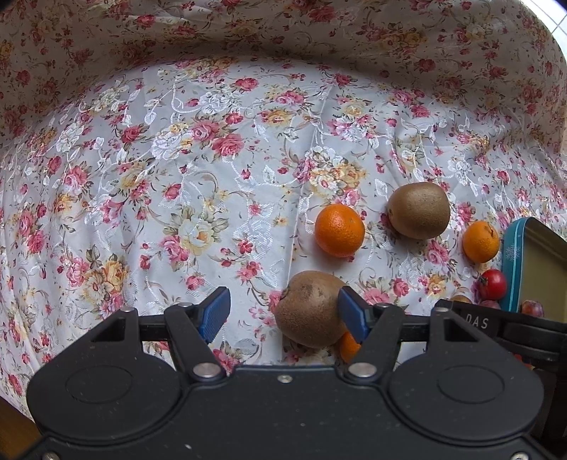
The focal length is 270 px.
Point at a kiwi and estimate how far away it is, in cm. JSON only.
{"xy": [306, 313], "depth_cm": 15.7}
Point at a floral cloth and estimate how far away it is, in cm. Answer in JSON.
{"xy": [191, 157], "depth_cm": 22.3}
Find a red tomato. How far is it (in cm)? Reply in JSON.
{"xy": [491, 281], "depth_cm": 20.2}
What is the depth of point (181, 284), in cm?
19.1
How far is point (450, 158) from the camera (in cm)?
26.0
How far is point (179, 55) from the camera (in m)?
0.27
